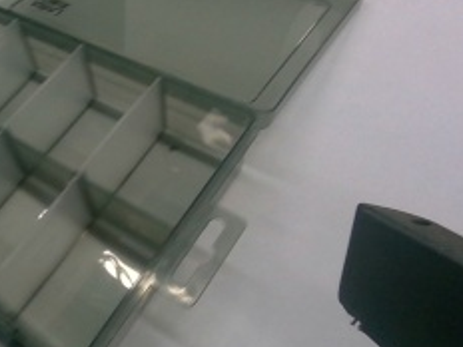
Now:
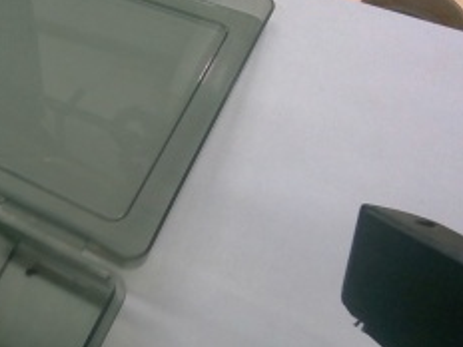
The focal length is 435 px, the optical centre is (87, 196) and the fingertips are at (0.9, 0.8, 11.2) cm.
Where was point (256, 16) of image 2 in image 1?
out of view
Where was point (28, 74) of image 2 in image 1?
[175, 26]
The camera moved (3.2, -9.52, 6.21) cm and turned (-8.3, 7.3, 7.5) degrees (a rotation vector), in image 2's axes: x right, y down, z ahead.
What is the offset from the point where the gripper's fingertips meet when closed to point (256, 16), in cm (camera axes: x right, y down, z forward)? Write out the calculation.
Match in image 1: out of view, so can't triangulate
Depth ≈ 19.5 cm
Right of the camera = (x − centre x) × depth / focal length = (256 − 87) × 19.5 / 435 = 7.6 cm
Down from the camera = (y − centre y) × depth / focal length = (16 − 196) × 19.5 / 435 = -8.1 cm
Offset = (right, down, depth) − fingertips = (7.6, -8.1, 19.5) − (0.9, 0.8, 11.2) = (6.7, -8.9, 8.3) cm
Between the fingers? no
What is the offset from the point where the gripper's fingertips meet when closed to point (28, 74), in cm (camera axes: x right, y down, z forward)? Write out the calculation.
Match in image 1: (175, 26)
Lens distortion: small
Corrected for the turn = (175, 26) rotated by (8.3, -7.3, -7.5) degrees = (94, -55)
Disparity in y = -55 − 74 = -129 px
Pixels from centre = -55 − 196 = -251 px
Depth = (focal length × move down − pixels from centre × move ahead) / disparity = (435 × (-9.52) − (-251) × 6.21) / (-129) = (-4141.2 − (-1558.71)) / (-129) = -2582.49 / (-129) = 20.0 cm
Right of the camera = (x − centre x) × depth / focal length = (28 − 87) × 20.0 / 435 = -2.7 cm
Down from the camera = (y − centre y) × depth / focal length = (74 − 196) × 20.0 / 435 = -5.6 cm
Offset = (right, down, depth) − fingertips = (-2.7, -5.6, 20.0) − (0.9, 0.8, 11.2) = (-3.6, -6.4, 8.8) cm
Between the fingers? no
